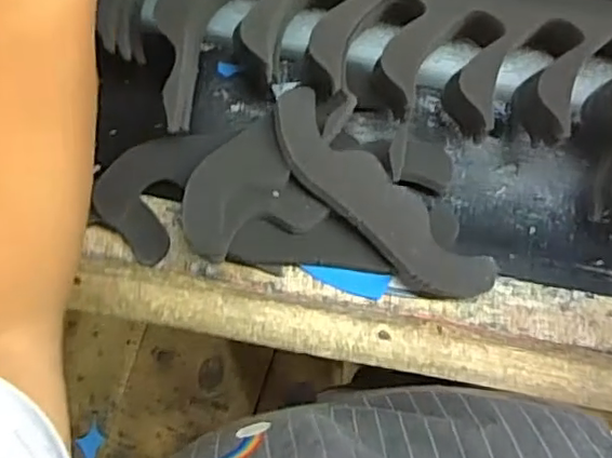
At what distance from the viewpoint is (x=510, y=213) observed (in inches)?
20.82

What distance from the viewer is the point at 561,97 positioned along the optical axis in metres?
0.45

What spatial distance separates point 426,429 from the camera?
12.13 inches

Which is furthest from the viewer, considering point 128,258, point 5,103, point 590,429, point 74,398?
point 74,398

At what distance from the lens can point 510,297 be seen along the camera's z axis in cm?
51.1

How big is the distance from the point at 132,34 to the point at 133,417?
1.04 meters

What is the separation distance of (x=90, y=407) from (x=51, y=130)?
1202 mm

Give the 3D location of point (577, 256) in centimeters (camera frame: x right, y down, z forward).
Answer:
(21.5, 2.2, 51.4)

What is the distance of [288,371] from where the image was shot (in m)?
1.34

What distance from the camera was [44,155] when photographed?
0.899 feet

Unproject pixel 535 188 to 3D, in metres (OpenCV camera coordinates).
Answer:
(0.188, -0.033, 0.532)

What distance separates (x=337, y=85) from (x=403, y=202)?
10.2cm

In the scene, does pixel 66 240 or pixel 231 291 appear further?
pixel 231 291

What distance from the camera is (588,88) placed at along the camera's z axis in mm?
508

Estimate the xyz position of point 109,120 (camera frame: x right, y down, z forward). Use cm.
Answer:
(-16.3, -9.0, 53.8)

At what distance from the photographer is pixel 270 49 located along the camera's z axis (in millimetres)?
462

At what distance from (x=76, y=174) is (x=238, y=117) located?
0.26 meters

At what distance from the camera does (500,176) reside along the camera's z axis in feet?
1.75

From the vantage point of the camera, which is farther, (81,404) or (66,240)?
(81,404)

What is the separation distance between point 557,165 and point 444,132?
96 mm

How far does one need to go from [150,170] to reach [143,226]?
0.04 meters

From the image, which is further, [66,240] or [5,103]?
[66,240]

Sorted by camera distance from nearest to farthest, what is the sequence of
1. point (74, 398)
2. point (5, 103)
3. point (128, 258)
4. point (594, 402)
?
1. point (5, 103)
2. point (594, 402)
3. point (128, 258)
4. point (74, 398)
